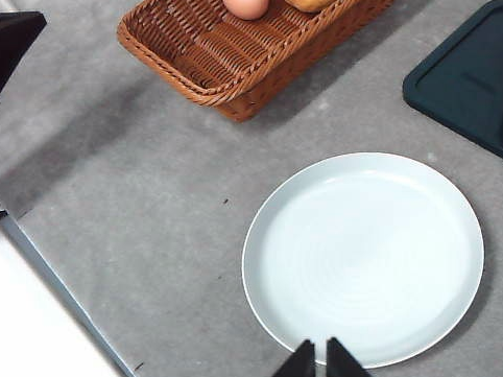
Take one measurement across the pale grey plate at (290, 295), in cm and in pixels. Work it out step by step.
Physical span ≈ 18.4 cm
Edge pixels: (249, 231), (479, 284)
Apparent span = sqrt((479 - 249)^2 + (284 - 231)^2) = 236 px
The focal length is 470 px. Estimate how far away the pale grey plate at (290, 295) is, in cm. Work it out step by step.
Distance from the camera = focal length * physical span / apparent span = 470 * 18.4 / 236 = 36.6 cm
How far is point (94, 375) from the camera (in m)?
0.373
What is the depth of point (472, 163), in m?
0.399
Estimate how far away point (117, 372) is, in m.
0.371
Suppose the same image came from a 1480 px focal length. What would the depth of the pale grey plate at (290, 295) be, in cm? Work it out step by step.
Distance from the camera = focal length * physical span / apparent span = 1480 * 18.4 / 236 = 115.4 cm
